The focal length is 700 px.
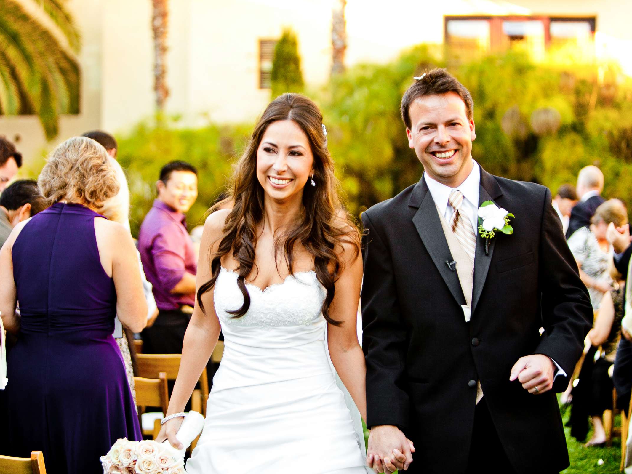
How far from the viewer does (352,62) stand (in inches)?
631

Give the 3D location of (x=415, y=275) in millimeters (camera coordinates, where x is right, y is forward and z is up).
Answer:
(378, 2665, -144)

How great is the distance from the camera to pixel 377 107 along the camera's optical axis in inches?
505

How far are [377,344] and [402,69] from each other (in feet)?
38.0

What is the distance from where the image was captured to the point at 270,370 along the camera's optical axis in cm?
284

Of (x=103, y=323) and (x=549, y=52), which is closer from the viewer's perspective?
(x=103, y=323)

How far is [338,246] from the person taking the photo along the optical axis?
2.92 meters

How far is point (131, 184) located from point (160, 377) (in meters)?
9.72

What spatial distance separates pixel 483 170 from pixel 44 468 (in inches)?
80.7

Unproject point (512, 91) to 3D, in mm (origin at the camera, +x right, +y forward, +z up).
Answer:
(3587, 12882, 2669)

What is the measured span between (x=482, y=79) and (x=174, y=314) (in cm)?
930

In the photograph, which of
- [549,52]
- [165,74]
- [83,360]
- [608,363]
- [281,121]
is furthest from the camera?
[165,74]

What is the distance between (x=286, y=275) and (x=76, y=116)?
53.5 ft

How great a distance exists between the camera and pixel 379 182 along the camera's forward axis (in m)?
13.1

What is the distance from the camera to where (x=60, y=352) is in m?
3.38

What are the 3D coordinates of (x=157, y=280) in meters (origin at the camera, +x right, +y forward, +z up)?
(-1.27, 5.61, -0.35)

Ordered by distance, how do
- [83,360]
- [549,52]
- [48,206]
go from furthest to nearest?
[549,52]
[48,206]
[83,360]

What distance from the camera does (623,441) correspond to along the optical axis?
5.42 meters

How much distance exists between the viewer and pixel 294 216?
307 cm

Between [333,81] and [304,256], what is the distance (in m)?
11.7

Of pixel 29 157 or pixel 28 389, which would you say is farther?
pixel 29 157

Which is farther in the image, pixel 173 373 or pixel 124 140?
pixel 124 140

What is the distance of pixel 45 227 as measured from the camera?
11.3ft
